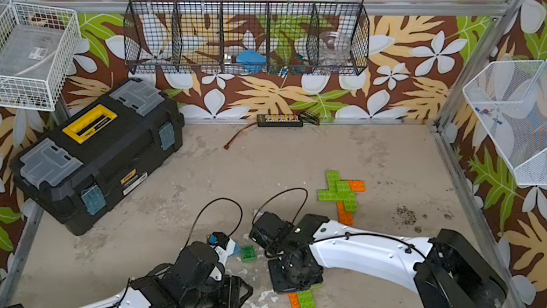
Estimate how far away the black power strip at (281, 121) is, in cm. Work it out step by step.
Real size ≈ 14.8 cm
Opposite edges: (257, 121), (305, 121)
Size in the image = 305 - 257 = 48 px
Focal length ≈ 390 px
Depth = focal length * real size / size in the image = 390 * 14.8 / 48 = 120.2 cm
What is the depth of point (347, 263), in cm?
58.3
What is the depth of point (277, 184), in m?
1.086
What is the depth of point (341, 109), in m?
1.244
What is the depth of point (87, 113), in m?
1.003
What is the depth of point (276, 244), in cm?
71.0
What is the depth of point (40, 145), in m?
0.928
